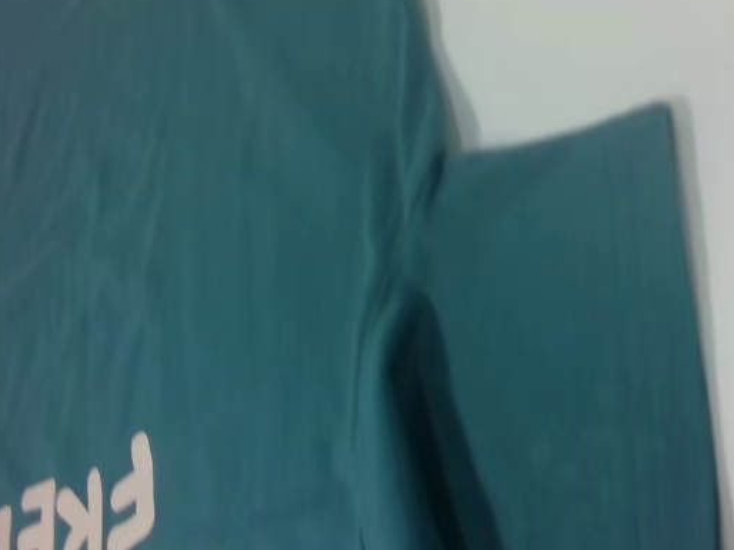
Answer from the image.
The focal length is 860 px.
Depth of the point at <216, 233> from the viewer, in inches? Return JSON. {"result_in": 15.5}
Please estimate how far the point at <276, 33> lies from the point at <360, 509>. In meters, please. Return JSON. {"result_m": 0.233}
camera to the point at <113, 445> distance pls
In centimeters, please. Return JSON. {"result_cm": 39.8}
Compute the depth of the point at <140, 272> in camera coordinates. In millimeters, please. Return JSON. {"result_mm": 428}
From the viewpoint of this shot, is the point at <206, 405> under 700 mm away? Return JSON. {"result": true}
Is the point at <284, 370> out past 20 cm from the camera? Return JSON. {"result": true}
